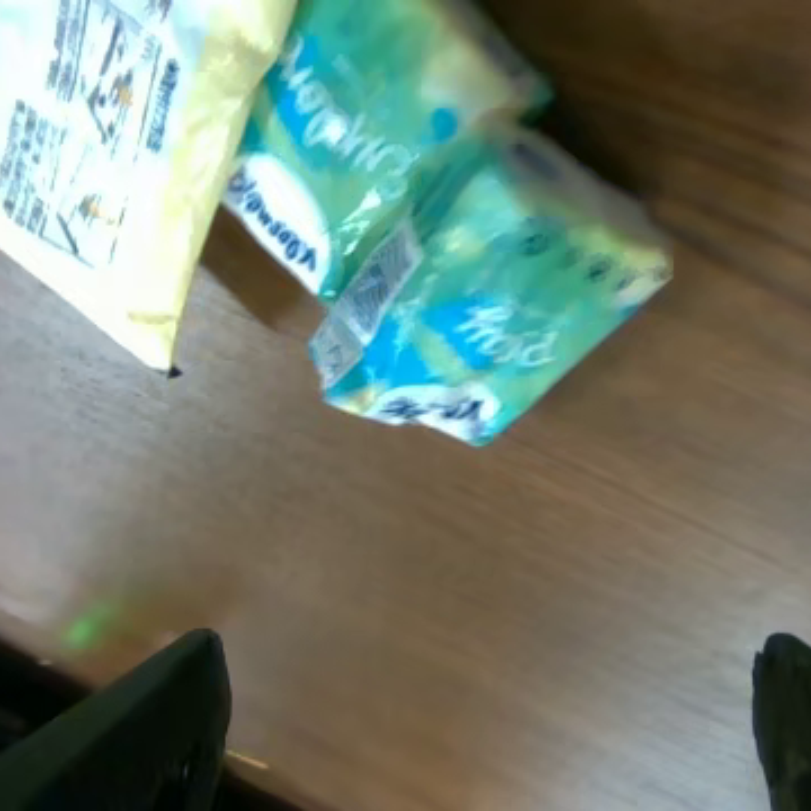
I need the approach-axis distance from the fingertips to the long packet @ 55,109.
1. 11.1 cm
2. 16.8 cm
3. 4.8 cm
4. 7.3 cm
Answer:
1
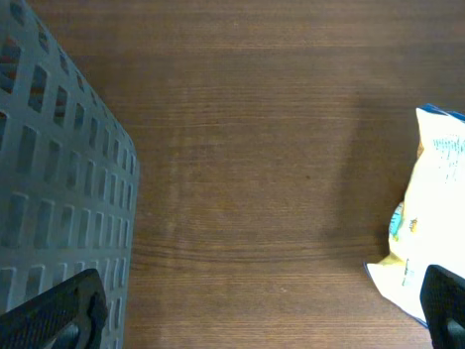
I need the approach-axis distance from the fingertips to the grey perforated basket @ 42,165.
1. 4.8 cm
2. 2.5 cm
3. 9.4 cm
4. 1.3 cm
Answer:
3
